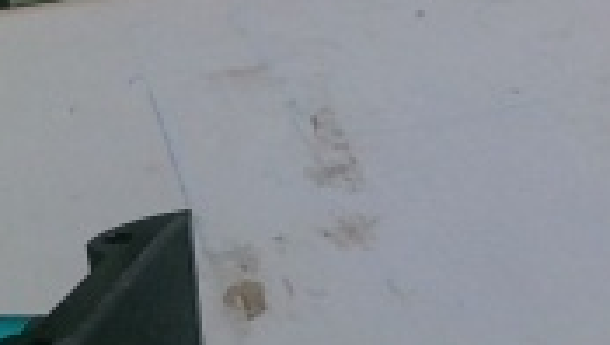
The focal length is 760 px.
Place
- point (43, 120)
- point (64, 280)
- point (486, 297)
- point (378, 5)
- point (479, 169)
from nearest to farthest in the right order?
1. point (486, 297)
2. point (64, 280)
3. point (479, 169)
4. point (43, 120)
5. point (378, 5)

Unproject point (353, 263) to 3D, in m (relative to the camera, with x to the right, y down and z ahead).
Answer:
(0.015, 0.028, 0.230)

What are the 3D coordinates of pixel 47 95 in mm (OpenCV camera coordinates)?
(-111, -32, 350)

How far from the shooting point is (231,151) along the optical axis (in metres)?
0.295

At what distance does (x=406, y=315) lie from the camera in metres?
0.207

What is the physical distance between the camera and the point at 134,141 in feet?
1.012

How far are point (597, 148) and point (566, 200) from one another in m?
0.039

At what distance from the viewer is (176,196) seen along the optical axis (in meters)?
0.271

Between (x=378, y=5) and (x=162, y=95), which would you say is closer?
(x=162, y=95)

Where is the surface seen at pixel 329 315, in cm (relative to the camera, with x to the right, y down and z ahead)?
(0.7, 4.0, 21.1)

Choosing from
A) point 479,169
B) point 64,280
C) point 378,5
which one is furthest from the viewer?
point 378,5

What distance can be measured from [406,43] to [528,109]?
87 millimetres

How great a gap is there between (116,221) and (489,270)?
0.410ft

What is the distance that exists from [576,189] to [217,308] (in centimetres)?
12.7

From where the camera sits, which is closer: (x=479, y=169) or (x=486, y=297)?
(x=486, y=297)

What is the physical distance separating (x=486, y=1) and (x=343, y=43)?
0.298 ft

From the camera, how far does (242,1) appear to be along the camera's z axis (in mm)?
435

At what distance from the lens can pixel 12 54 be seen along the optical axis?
395 mm

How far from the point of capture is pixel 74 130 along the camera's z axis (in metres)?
0.320

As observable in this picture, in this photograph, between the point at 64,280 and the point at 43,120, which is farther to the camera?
the point at 43,120

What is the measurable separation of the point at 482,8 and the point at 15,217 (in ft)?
0.843

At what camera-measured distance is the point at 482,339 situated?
0.196 m

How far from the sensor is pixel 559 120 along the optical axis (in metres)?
0.295
